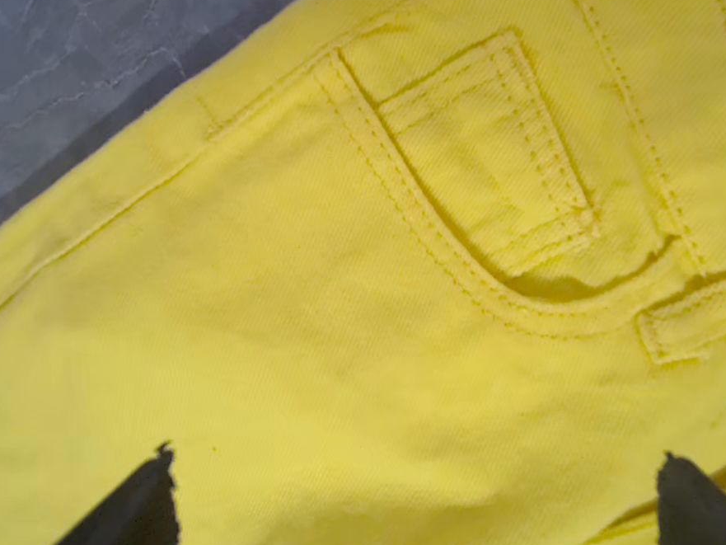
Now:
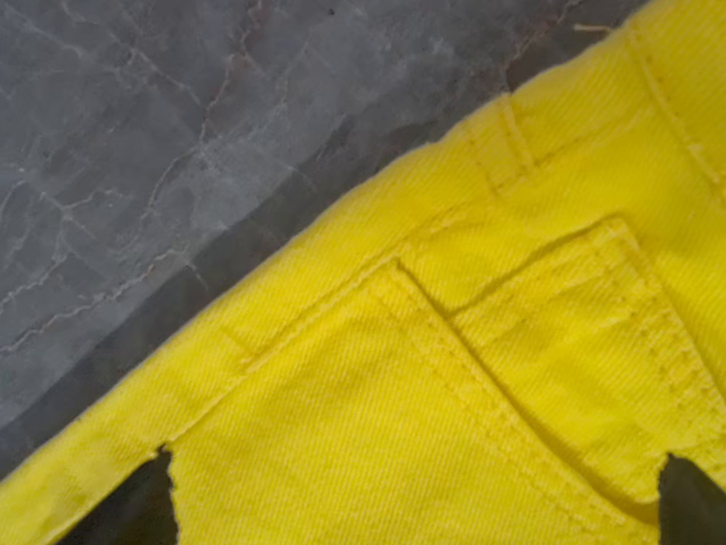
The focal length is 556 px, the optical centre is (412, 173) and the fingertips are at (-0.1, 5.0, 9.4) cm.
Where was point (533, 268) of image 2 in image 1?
[443, 71]
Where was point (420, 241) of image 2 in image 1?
[357, 37]
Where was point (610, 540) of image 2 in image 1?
[483, 300]
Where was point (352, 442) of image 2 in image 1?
[289, 202]
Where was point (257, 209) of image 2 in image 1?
[236, 17]
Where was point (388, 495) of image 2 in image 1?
[312, 250]
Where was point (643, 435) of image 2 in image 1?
[516, 212]
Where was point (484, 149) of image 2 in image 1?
out of view
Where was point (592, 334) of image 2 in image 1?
[483, 124]
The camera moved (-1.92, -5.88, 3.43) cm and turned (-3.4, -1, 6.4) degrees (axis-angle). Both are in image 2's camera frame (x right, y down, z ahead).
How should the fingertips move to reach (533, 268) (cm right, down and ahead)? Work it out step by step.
In image 1: (443, 71)
Lens distortion: small
Corrected for the turn = (443, 71) rotated by (3.4, 1, -6.4) degrees = (440, 33)
Disparity in y = 33 - 268 = -235 px
Pixels from centre = 33 - 173 = -140 px
Depth = (focal length · move down - pixels from centre · move ahead) / disparity = (556 · (-5.88) - (-140) · 3.43) / (-235) = (-3269.28 - (-480.2)) / (-235) = -2789.08 / (-235) = 11.9 cm
Right of the camera = (x - centre x) · depth / focal length = (533 - 412) · 11.9 / 556 = 2.6 cm
Down from the camera = (y - centre y) · depth / focal length = (268 - 173) · 11.9 / 556 = 2.0 cm
Offset = (right, down, depth) - fingertips = (2.6, 2.0, 11.9) - (-0.1, 5.0, 9.4) = (2.7, -3.0, 2.5) cm
Between the fingers? no
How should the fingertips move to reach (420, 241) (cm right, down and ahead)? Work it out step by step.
In image 1: (357, 37)
Lens distortion: small
Corrected for the turn = (357, 37) rotated by (3.4, 1, -6.4) degrees = (349, 8)
Disparity in y = 8 - 241 = -233 px
Pixels from centre = 8 - 173 = -165 px
Depth = (focal length · move down - pixels from centre · move ahead) / disparity = (556 · (-5.88) - (-165) · 3.43) / (-233) = (-3269.28 - (-565.95)) / (-233) = -2703.33 / (-233) = 11.6 cm
Right of the camera = (x - centre x) · depth / focal length = (420 - 412) · 11.6 / 556 = 0.2 cm
Down from the camera = (y - centre y) · depth / focal length = (241 - 173) · 11.6 / 556 = 1.4 cm
Offset = (right, down, depth) - fingertips = (0.2, 1.4, 11.6) - (-0.1, 5.0, 9.4) = (0.3, -3.6, 2.2) cm
Between the fingers? no
